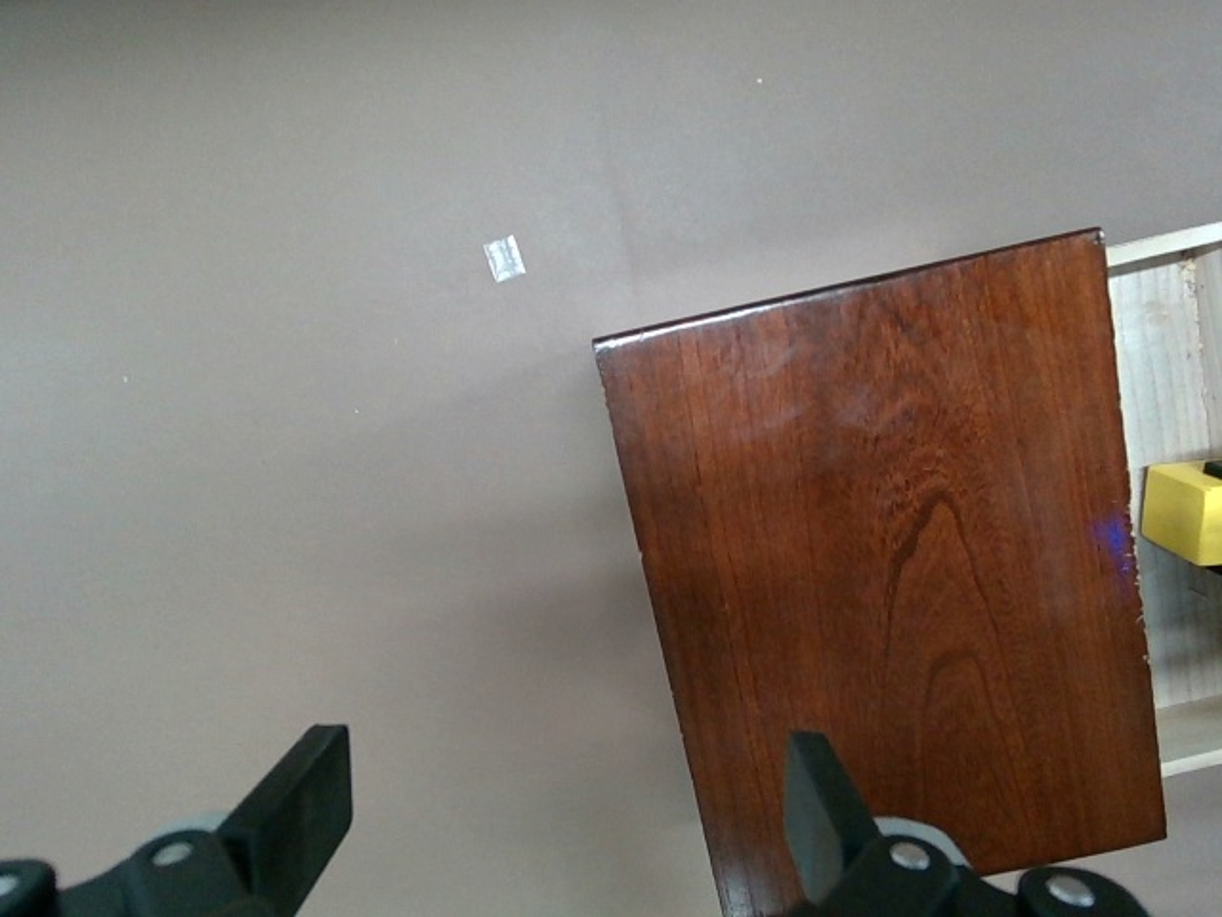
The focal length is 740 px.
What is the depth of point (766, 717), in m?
0.40
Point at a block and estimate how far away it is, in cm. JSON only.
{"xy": [1186, 514], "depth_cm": 43.5}
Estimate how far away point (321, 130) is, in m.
0.54
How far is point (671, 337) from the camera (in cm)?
36.5
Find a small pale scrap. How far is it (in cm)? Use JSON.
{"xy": [505, 256], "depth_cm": 56.0}
